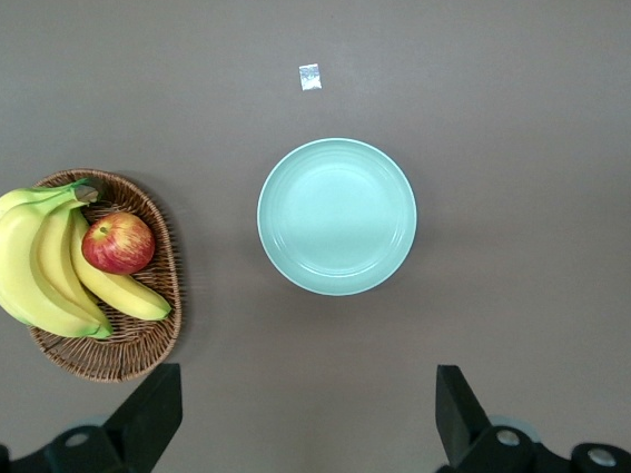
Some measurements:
wrist camera vertical offset from the gripper axis to the small pale scrap
Round it.
Answer:
Around 8 inches up, I think.
Please report the distance between the fingertips and the mint-green plate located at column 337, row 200. Round it.
Answer:
The gap is 15 inches.
In this wrist-cam shot, is the small pale scrap on the left or the right side of the fingers?
Answer:
Left!
Tool tip moves 30 inches along its heading. Still short of the small pale scrap afterwards? True or false?
Answer:
False.
